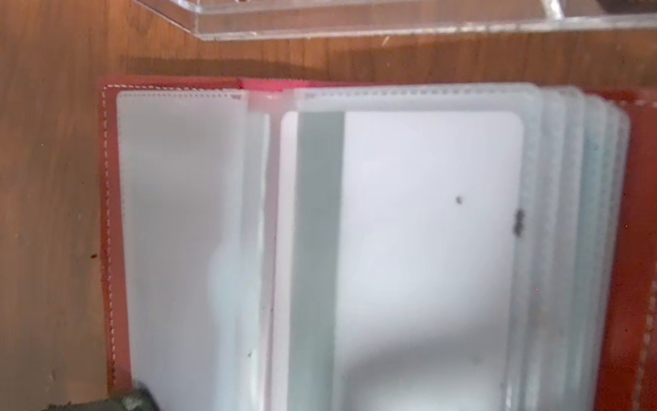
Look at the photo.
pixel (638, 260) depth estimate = 0.082 m
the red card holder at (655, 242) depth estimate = 0.081 m
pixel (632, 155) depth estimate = 0.083 m
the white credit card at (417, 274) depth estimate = 0.093 m
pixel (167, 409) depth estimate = 0.156 m
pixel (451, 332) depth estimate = 0.089 m
